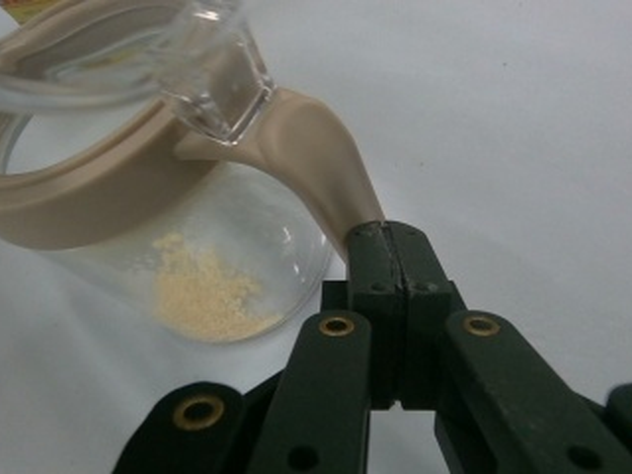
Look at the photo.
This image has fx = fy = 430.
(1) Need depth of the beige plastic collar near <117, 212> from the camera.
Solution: 0.090 m or so.
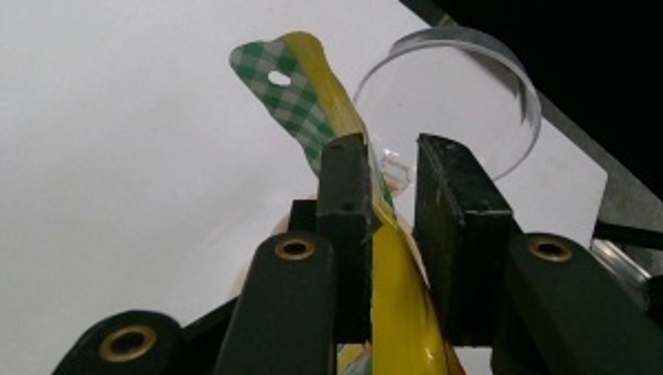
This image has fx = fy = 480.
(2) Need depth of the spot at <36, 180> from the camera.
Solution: 0.272 m or so.
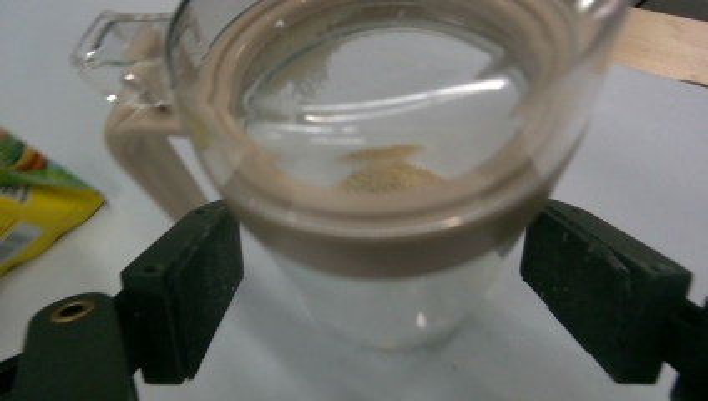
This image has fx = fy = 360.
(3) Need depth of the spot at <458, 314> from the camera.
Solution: 0.134 m or so.
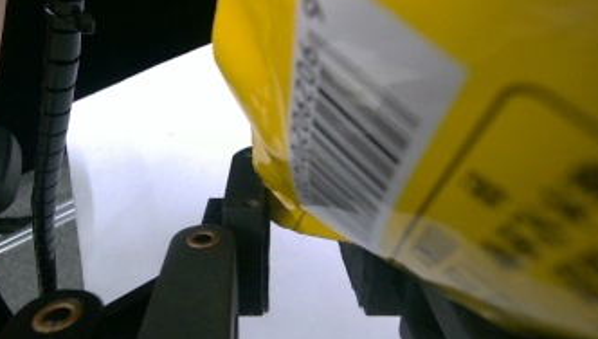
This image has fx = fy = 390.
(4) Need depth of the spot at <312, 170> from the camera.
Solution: 0.070 m or so.
